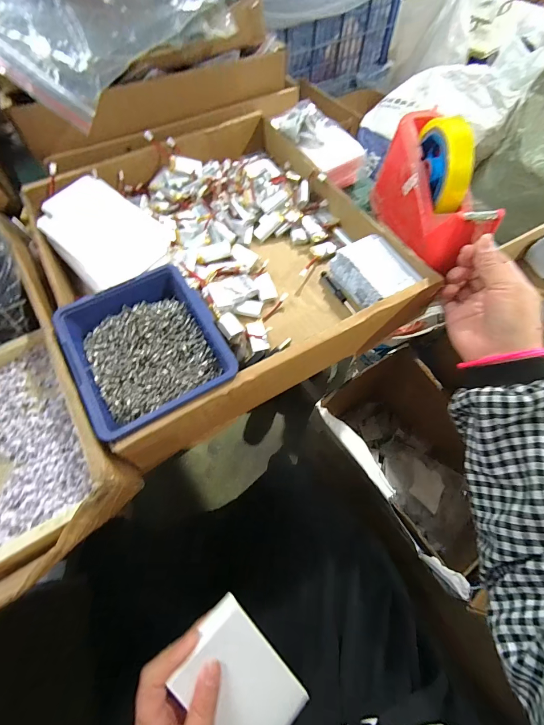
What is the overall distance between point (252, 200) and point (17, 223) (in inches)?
11.92

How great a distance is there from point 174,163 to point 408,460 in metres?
0.85

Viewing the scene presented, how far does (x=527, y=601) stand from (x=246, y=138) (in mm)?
607

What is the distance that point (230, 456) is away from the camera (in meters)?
1.05

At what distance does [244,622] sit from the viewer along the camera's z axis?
281 mm

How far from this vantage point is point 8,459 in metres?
0.29

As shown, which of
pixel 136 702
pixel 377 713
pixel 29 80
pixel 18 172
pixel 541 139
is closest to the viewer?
pixel 136 702

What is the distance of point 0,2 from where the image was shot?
1.123 feet

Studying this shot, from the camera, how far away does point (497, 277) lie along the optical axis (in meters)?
0.29

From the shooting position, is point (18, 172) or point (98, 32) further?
point (18, 172)

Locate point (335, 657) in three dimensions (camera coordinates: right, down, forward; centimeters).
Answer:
(6.3, 29.2, 32.7)

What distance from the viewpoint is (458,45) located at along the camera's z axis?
117.4 centimetres

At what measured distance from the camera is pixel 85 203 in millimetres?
387

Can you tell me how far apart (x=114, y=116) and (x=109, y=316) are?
295 mm

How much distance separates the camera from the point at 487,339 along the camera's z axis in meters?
0.28

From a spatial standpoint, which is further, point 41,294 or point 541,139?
point 541,139

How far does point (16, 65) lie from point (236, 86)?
270 mm

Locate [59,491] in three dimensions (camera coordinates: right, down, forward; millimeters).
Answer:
(-180, 109, 280)

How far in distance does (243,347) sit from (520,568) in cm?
28.8

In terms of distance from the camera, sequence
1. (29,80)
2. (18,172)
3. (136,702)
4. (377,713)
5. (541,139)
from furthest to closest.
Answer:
(541,139) → (18,172) → (29,80) → (377,713) → (136,702)

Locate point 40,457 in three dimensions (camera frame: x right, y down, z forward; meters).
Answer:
(-0.203, 0.083, 0.290)

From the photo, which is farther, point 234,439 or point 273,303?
point 234,439

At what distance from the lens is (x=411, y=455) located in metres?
0.90
